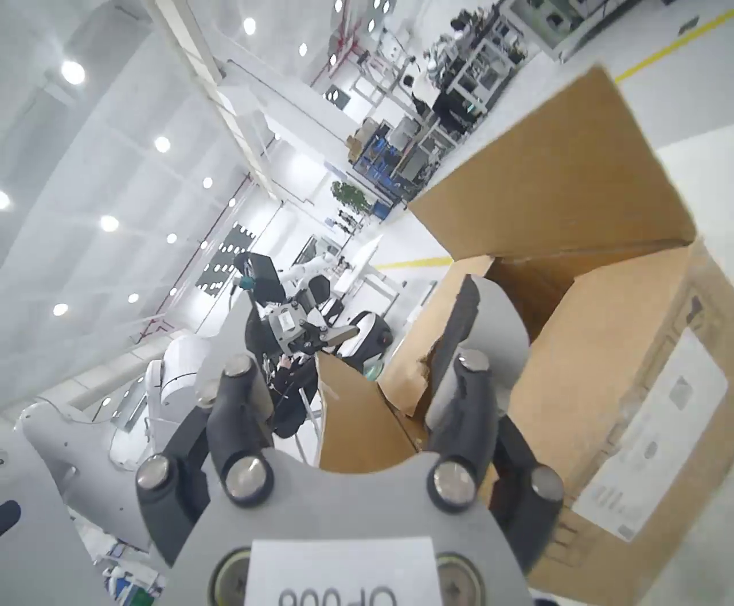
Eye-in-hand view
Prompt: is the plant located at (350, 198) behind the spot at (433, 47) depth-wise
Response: yep

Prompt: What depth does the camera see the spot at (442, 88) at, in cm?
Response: 428.7 centimeters

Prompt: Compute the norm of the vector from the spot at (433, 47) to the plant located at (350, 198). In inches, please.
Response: 136.6 inches

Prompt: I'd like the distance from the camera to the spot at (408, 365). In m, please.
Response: 0.366 meters

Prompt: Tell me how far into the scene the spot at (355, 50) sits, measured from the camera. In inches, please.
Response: 249.7 inches

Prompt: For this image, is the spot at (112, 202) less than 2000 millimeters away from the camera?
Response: nope

